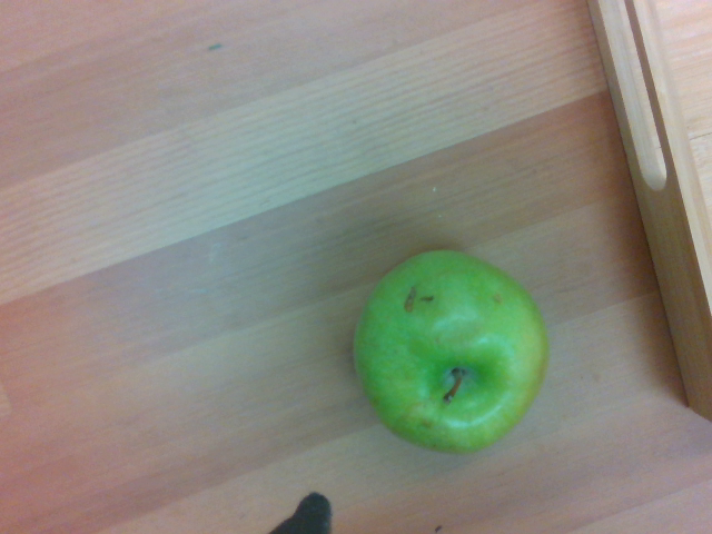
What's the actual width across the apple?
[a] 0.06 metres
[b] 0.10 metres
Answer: a
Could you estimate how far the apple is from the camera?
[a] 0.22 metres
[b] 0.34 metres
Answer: a
